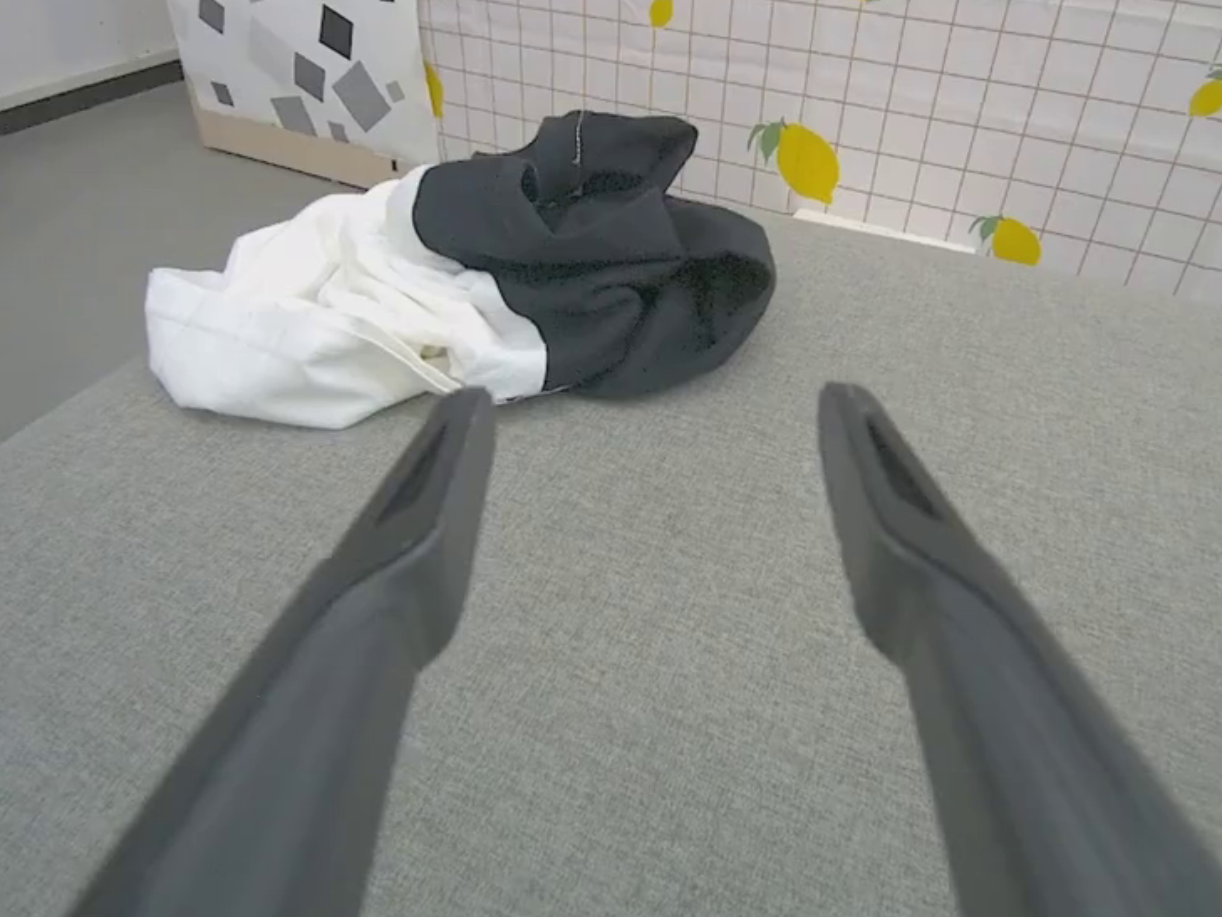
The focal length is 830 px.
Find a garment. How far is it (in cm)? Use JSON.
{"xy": [518, 277], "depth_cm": 34.5}
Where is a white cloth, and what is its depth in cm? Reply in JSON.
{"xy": [339, 322], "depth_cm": 32.5}
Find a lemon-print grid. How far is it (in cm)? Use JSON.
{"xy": [996, 88], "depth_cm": 85.0}
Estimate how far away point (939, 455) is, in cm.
31.8
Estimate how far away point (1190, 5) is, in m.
0.740
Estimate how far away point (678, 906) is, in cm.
19.2
